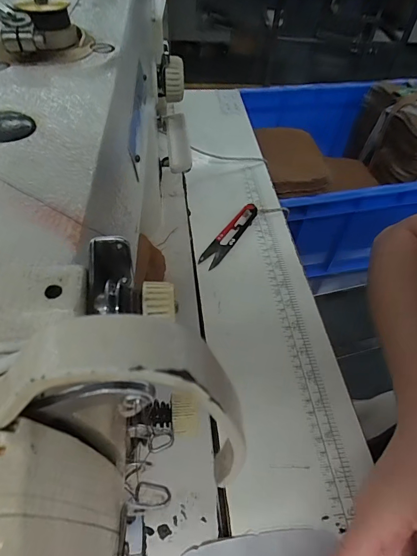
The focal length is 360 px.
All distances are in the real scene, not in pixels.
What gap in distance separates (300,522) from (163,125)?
42.0 centimetres

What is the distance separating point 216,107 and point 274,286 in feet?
1.17

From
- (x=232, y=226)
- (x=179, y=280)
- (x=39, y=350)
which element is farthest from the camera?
(x=232, y=226)

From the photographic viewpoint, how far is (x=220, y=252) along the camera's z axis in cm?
38.6

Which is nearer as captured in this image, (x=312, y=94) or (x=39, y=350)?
(x=39, y=350)

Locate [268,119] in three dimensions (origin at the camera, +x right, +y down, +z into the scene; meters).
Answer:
(0.127, -0.336, 0.772)

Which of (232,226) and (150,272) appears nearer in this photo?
(150,272)

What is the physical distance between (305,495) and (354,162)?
0.65 meters

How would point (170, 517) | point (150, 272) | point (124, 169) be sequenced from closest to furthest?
1. point (124, 169)
2. point (170, 517)
3. point (150, 272)

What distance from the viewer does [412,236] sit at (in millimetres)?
330

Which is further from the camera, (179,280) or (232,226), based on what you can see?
(232,226)

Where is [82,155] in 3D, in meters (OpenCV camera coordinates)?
(-0.044, -0.043, 0.128)

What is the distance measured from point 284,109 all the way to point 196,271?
540 mm

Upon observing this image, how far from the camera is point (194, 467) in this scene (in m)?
0.26

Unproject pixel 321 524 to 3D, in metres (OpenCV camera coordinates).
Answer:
(0.076, 0.165, 0.243)

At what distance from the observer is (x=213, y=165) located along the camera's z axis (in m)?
0.47

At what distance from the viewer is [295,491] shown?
0.25 m

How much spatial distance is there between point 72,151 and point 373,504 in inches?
8.96

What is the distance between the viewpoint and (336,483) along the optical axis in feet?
0.85

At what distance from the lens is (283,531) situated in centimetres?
23.9

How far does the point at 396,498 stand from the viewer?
0.19 m

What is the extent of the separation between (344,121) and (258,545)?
83.9 centimetres

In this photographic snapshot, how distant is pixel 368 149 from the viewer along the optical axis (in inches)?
28.68
